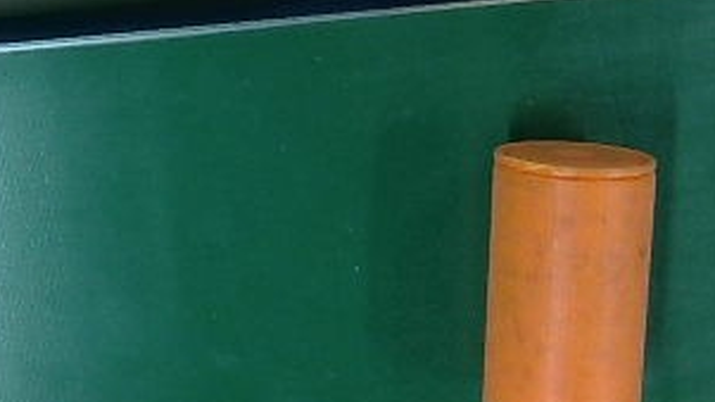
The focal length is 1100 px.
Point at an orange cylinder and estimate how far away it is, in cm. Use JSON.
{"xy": [571, 215], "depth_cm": 31.1}
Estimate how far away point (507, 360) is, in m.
0.326
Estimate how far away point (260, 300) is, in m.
0.347
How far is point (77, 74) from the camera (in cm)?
33.2
